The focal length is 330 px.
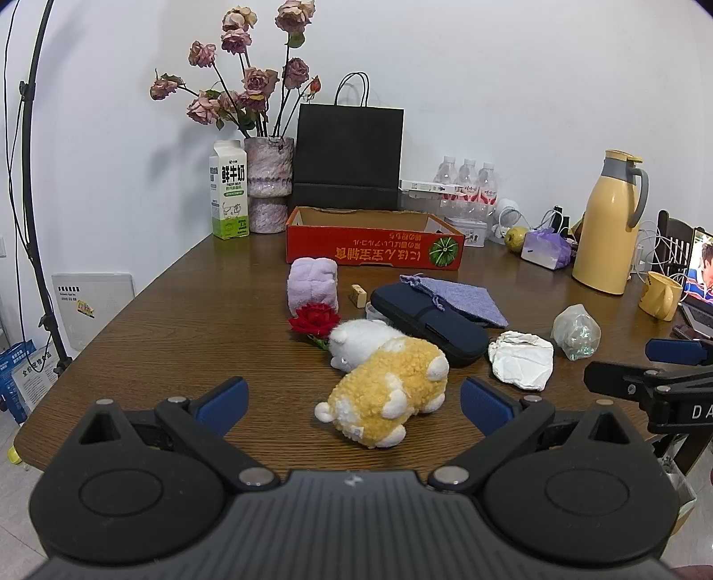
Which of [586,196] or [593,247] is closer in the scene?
[593,247]

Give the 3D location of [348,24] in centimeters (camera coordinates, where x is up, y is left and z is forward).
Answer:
(74.6, 1.6, 68.5)

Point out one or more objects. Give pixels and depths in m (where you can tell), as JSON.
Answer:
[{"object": "navy zip case", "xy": [428, 324], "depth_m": 0.339}, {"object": "clear plastic bag", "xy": [577, 333]}, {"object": "milk carton", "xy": [230, 190], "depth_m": 0.702}, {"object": "black paper bag", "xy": [348, 156], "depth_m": 0.743}, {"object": "brown table", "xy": [178, 321], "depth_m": 0.374}, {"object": "open red cardboard box", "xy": [374, 248], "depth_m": 0.587}]

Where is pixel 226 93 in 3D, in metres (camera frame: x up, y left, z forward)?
(0.477, 0.299, 0.629)

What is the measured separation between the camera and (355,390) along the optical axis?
8.63 inches

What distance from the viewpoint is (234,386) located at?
0.403 feet

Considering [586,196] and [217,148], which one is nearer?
[217,148]

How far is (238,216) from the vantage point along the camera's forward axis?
0.742 metres

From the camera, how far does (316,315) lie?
1.136 feet

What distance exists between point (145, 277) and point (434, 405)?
3.347 feet

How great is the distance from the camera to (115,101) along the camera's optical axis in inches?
27.15

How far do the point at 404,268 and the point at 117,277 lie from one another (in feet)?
3.075

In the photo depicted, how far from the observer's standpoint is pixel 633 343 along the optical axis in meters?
0.380

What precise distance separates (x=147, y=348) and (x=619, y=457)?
393mm

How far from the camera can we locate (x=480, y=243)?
2.696 ft

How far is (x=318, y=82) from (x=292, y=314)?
48.9 centimetres

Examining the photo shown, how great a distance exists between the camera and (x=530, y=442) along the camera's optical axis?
0.242ft
